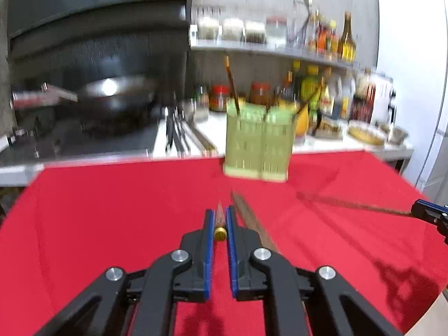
Input: To reach the red cloth at pixel column 80, row 221 in this image, which way should the green utensil basket at pixel column 258, row 146 go vertically?
Output: Down.
Input: In which horizontal direction must the red cloth at pixel column 80, row 221 be translated to be centred in the frame?
Output: Right.
Input: Moving the red cloth at pixel column 80, row 221 toward the green utensil basket at pixel column 258, row 146: is that a move to the left or to the right in this view?
Output: Right.
Input: Is the green utensil basket at pixel column 258, row 146 too broad to fit between fingers with a 30 cm opening? Reply YES or NO.
Output: NO.
